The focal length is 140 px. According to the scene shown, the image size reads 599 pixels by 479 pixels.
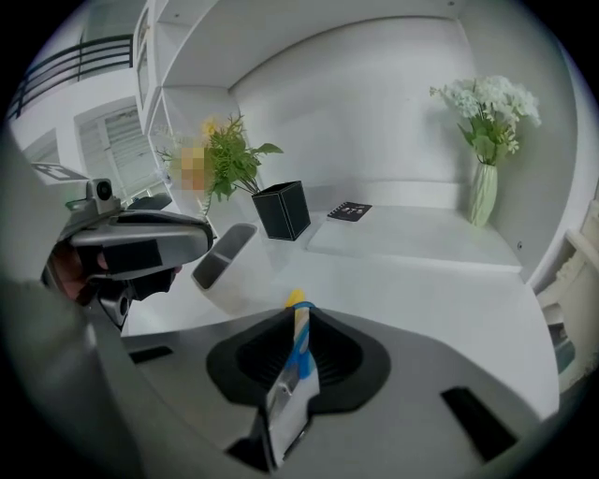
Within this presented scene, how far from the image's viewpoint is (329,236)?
281mm

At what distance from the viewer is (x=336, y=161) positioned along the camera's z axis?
351mm

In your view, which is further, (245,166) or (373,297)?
(245,166)

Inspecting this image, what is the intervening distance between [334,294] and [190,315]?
268 mm

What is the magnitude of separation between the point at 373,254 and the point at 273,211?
216mm

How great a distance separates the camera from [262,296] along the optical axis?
0.212 metres

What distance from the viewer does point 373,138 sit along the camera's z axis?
10.90 inches

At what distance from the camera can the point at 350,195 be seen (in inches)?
14.62

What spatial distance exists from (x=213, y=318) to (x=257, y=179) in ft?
1.583

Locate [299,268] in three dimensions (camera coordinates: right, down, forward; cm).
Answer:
(-0.4, 5.2, 24.4)

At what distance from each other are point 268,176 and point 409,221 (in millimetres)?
458

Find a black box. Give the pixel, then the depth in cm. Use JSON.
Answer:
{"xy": [282, 210], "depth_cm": 29.0}

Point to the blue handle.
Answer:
(300, 360)

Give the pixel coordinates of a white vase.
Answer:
(482, 192)

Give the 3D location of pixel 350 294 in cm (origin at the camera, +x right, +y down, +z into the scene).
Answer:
(6.6, 7.4, 17.8)

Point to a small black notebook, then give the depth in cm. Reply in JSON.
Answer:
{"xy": [350, 212], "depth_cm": 32.7}

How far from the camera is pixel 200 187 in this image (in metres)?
0.176

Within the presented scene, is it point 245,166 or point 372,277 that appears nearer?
point 372,277

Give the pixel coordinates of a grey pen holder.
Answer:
[222,254]

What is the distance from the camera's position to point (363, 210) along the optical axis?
0.322 meters

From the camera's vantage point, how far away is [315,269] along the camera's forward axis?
23.2 cm
